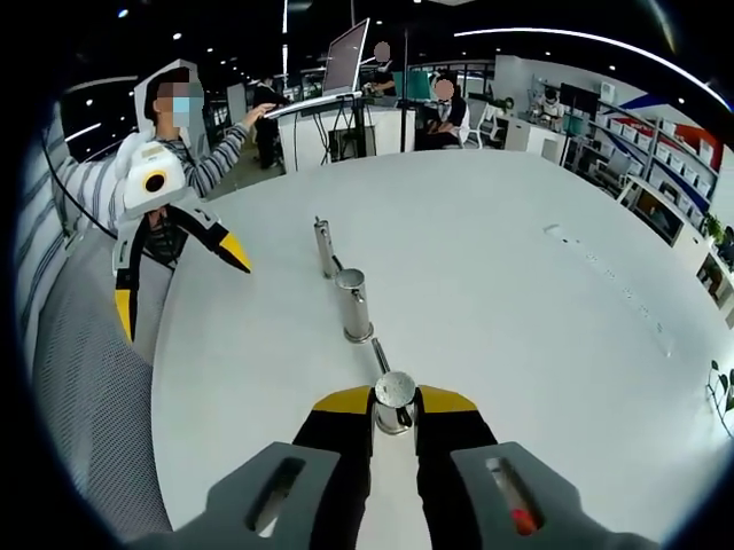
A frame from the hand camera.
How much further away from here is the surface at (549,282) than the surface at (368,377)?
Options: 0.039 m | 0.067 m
0.067 m
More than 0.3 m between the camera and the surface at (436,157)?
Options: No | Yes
Yes
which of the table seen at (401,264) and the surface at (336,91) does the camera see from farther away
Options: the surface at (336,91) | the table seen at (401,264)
the surface at (336,91)
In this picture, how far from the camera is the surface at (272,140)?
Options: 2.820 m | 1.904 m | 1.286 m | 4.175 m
2.820 m
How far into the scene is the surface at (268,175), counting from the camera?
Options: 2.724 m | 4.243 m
2.724 m
